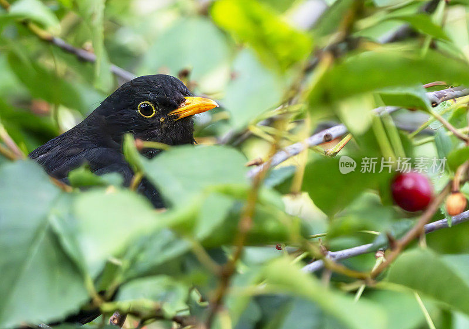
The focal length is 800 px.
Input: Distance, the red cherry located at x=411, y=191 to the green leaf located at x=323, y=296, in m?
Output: 0.11
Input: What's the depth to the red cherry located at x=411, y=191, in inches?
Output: 13
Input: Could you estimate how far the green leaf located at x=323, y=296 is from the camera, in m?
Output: 0.25
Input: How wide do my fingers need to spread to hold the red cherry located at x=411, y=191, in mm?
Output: 17
